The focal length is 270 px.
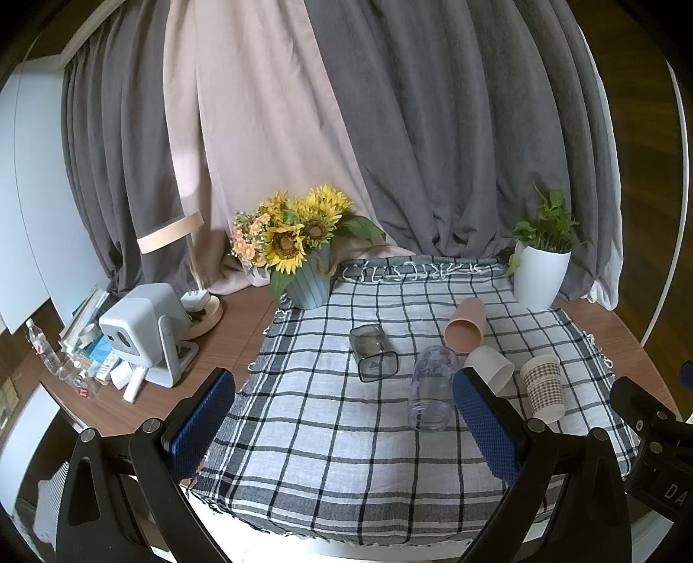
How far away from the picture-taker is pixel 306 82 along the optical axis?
47.0 centimetres

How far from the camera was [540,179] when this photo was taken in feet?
1.49

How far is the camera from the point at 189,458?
0.207 ft

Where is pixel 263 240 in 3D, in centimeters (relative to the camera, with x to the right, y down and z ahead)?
(-14.6, -9.9, 46.9)

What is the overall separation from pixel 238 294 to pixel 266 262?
0.33 m

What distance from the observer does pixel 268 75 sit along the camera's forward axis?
1.507 ft

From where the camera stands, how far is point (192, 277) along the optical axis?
0.77 meters

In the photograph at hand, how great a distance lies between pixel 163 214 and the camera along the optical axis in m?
0.68

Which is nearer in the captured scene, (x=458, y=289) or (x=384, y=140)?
(x=384, y=140)

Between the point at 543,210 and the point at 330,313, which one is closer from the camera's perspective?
the point at 543,210

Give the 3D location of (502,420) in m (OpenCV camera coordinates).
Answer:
(0.051, 0.041, 0.067)

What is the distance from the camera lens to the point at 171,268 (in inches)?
32.00

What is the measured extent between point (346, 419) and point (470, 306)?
0.30m

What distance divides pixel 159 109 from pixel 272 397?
33.69 inches

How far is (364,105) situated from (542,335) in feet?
2.09

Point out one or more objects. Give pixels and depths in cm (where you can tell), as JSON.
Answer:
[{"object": "white projector", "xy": [143, 329], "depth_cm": 38.5}, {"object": "sunflower vase", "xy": [303, 256], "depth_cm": 47.1}, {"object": "white cup", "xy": [492, 370], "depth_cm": 32.9}, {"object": "pink cup", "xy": [466, 325], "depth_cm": 45.5}, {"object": "brown-checked paper cup", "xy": [544, 388], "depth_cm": 28.6}, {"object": "dark square glass", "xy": [373, 353]}]

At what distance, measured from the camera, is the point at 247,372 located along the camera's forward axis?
486 millimetres

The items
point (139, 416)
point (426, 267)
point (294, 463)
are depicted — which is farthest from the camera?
point (426, 267)
